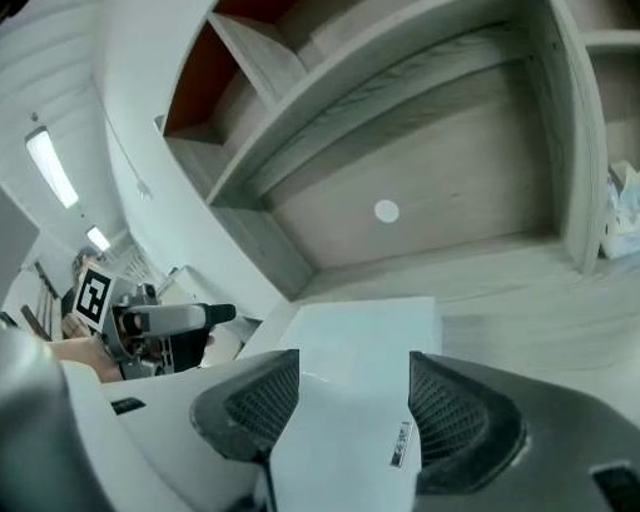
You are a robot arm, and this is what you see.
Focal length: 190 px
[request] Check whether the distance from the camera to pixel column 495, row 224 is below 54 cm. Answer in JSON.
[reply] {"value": true}
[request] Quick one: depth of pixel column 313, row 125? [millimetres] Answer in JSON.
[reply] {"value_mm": 301}
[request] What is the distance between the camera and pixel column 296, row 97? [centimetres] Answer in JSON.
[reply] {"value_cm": 18.0}
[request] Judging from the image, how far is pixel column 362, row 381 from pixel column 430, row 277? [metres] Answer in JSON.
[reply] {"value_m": 0.220}
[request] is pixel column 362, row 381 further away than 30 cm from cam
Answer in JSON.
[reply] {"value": false}
